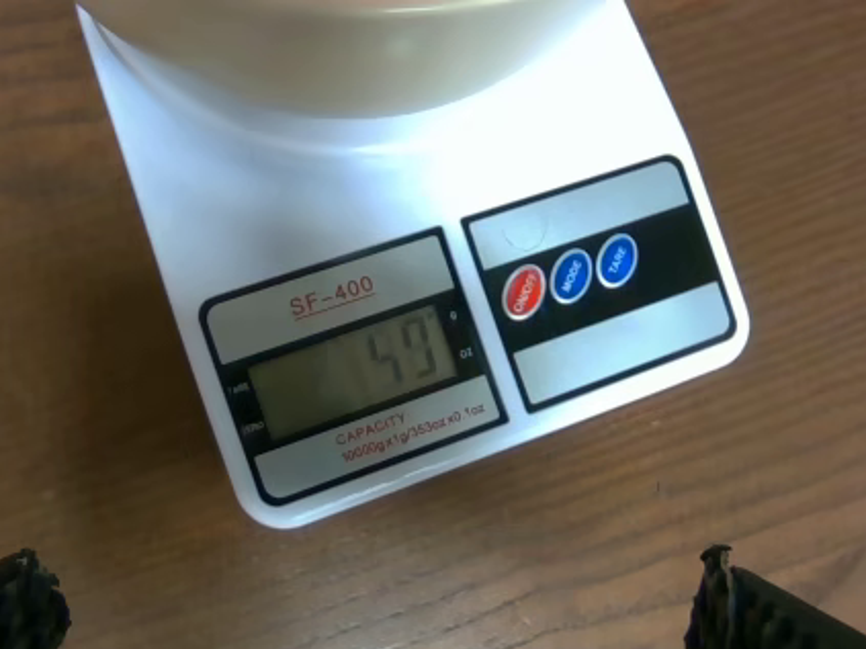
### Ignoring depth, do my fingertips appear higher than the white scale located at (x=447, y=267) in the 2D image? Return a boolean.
false

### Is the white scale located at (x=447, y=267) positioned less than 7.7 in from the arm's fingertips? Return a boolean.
true

